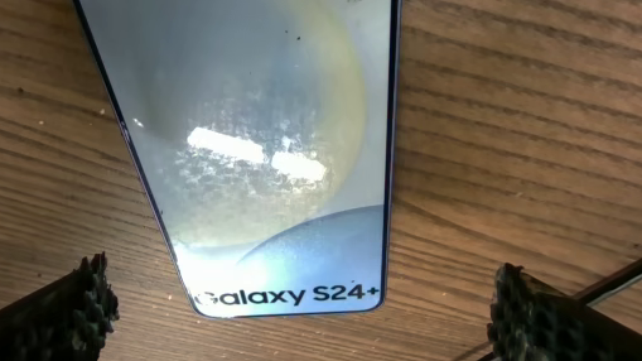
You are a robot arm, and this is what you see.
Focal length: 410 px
The distance separating the phone near (x=237, y=6) from the fingertips is 2.7 inches.
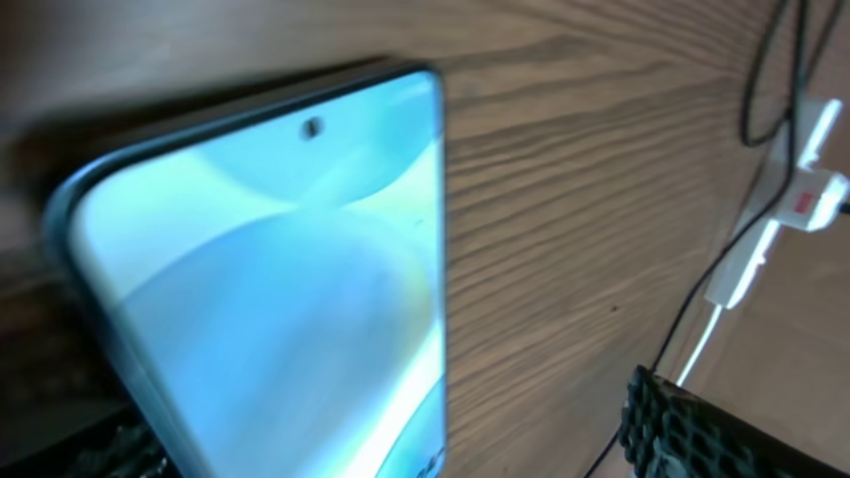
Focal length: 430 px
The distance separating the phone near (x=246, y=233) from the fingertips is 2.0 inches.
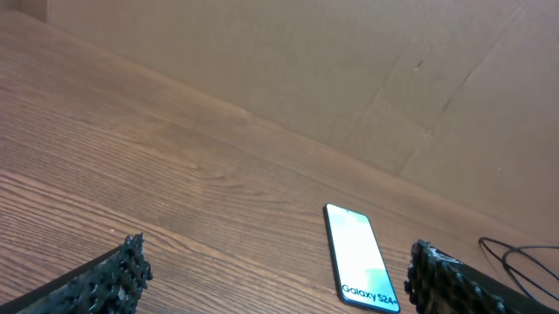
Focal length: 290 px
The distance separating the phone near (x=365, y=289) from the fingertips is 10.8 inches.
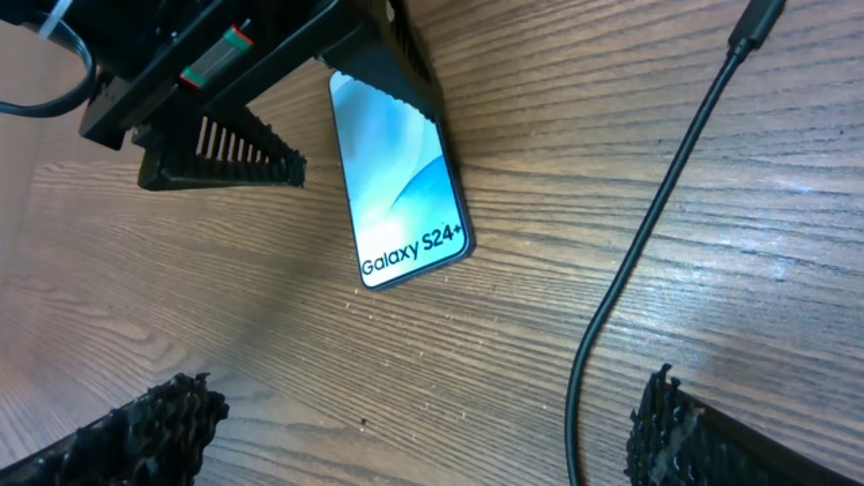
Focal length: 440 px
The distance separating the phone near (x=409, y=216) from the fingertips is 6.3 inches.
